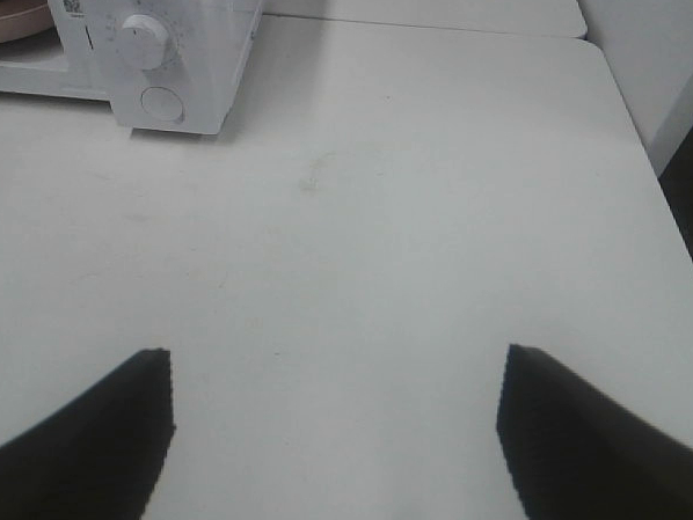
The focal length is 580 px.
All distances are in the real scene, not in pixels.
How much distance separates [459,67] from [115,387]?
1.975 feet

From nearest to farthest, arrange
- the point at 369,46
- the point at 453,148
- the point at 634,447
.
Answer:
the point at 634,447 → the point at 453,148 → the point at 369,46

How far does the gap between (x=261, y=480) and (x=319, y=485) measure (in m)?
0.035

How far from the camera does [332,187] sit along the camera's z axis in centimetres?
50.4

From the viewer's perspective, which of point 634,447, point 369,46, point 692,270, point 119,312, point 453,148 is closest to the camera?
point 634,447

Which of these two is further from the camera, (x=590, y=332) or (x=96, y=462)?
(x=590, y=332)

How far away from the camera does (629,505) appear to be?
76mm

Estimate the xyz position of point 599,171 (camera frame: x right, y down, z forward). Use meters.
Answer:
(0.233, -0.081, 0.538)

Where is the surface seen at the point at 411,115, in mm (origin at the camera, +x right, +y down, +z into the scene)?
(65, -144, 573)

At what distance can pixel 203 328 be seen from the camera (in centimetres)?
41.0

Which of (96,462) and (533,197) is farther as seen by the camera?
(533,197)

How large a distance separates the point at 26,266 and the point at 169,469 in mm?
198

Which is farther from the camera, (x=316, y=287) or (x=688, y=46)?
(x=688, y=46)

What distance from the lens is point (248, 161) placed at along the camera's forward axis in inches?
20.41

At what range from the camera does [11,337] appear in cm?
39.7

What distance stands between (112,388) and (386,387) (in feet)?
1.008

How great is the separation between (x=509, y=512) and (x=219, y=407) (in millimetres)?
186

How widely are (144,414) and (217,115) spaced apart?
0.432 m

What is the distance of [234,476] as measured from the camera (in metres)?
0.350

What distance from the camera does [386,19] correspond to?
2.239 feet

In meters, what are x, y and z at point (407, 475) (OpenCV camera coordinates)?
(0.037, 0.130, 0.356)

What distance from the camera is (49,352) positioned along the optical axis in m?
0.392

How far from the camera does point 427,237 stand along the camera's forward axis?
0.474m
